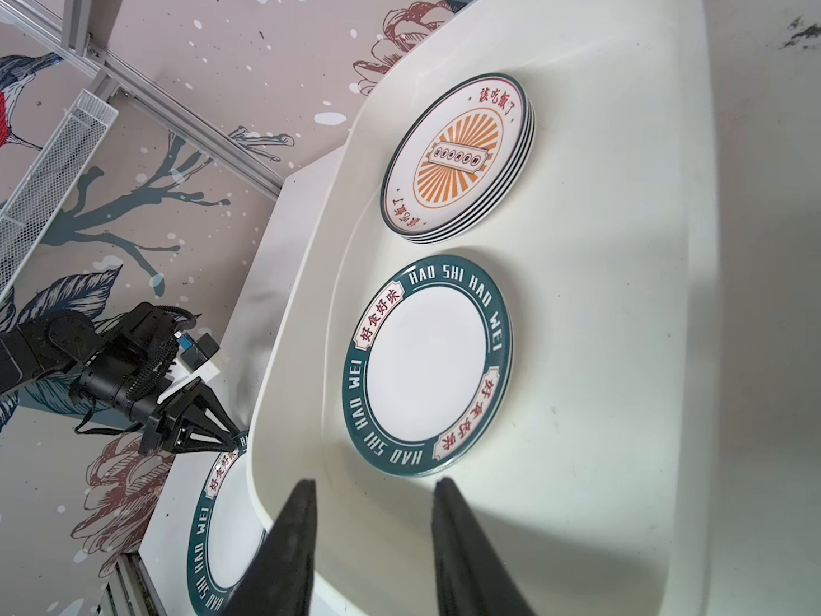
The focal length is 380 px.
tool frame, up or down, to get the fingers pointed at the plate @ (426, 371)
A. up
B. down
B
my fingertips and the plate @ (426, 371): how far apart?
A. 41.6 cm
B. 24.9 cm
B
